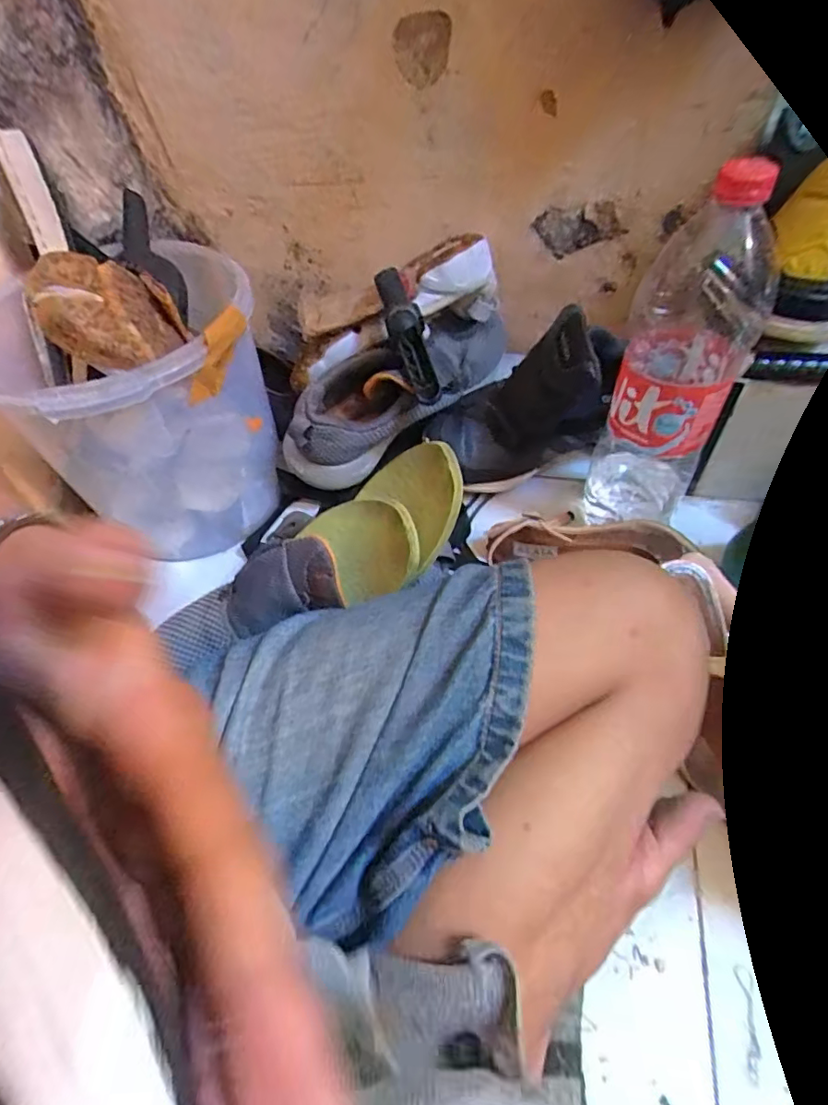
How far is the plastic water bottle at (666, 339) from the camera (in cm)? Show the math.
Edge pixels: (768, 158), (594, 525)
Actual size across the line of sight ≈ 33.3 cm
Apparent size = sqrt((768 - 594)^2 + (525 - 158)^2) = 406 px
Focal length ≈ 540 px
Distance from the camera = focal length * actual size / apparent size = 540 * 33.3 / 406 = 44.3 cm
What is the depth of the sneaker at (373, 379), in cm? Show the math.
Edge pixels: (489, 243), (286, 471)
Actual size across the line of sight ≈ 32.3 cm
Apparent size = sqrt((489 - 286)^2 + (471 - 243)^2) = 305 px
Distance from the camera = focal length * actual size / apparent size = 540 * 32.3 / 305 = 57.2 cm
